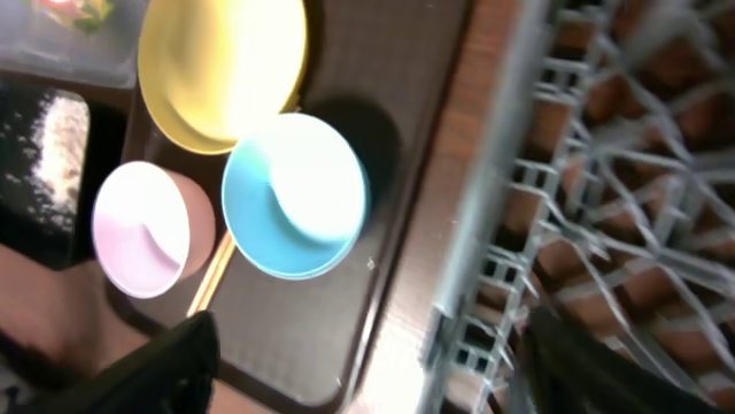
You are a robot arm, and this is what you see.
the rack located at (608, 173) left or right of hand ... right
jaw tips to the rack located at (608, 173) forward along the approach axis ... 14.1 centimetres
